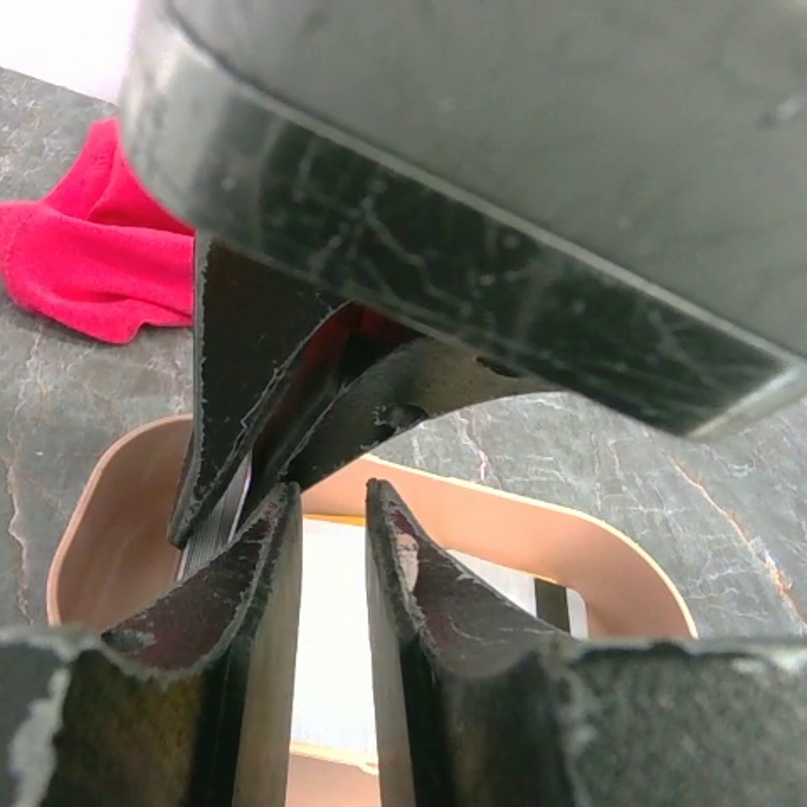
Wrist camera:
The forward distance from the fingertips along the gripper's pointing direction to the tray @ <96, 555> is 19 millimetres.
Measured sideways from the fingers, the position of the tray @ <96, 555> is 68 millimetres to the left.
